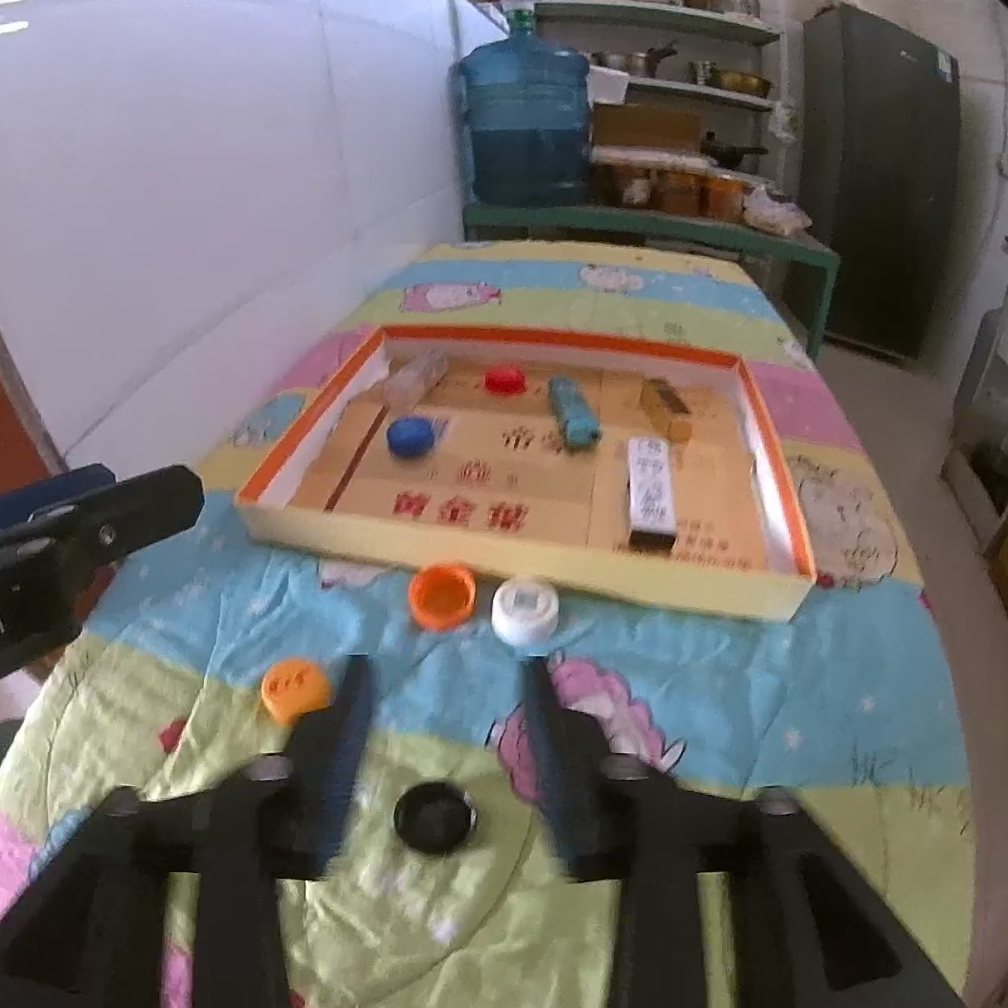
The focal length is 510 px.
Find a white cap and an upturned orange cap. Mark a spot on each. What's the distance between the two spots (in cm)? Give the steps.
White cap: pixel (525, 607), depth ≈ 22.5 cm
Upturned orange cap: pixel (441, 595), depth ≈ 24.7 cm
Gap in the image plane ≈ 3.8 cm
Depth gap = 24.7 - 22.5 = 2.2 cm
Straight-line distance = √(gap in the image plane² + depth gap²) = √(3.8² + 2.2²) = 4.4 cm
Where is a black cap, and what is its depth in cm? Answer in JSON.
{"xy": [434, 814], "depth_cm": 16.8}
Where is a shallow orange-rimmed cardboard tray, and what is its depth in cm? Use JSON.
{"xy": [501, 552], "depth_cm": 23.4}
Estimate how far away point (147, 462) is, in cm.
31.4
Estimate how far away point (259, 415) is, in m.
0.39
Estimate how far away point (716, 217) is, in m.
0.83
